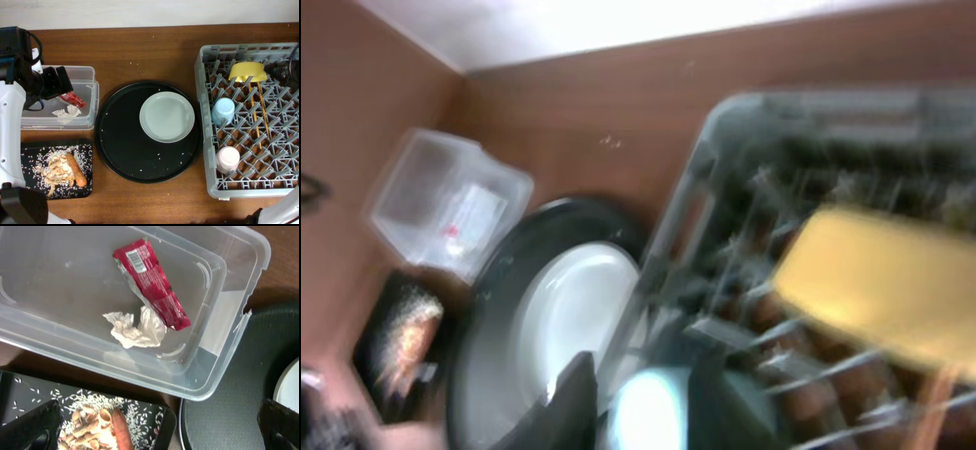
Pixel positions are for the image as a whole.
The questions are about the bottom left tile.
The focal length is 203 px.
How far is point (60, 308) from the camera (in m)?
0.285
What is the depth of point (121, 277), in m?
0.289
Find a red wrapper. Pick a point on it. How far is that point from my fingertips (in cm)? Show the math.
Where the fingertips would meet: pixel (159, 410), depth ~ 9.5 cm
Red wrapper: pixel (151, 285), depth ~ 26.7 cm
Forward = object depth - fingertip depth = 26.7 - 9.5 = 17.2 cm
Right of the fingertips ~ -1.2 cm
Down from the fingertips ~ -10.4 cm
Total distance = sqrt(forward**2 + right**2 + down**2) = sqrt(17.2**2 + (-1.2)**2 + (-10.4)**2) = 20.1 cm
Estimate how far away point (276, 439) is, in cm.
8.3
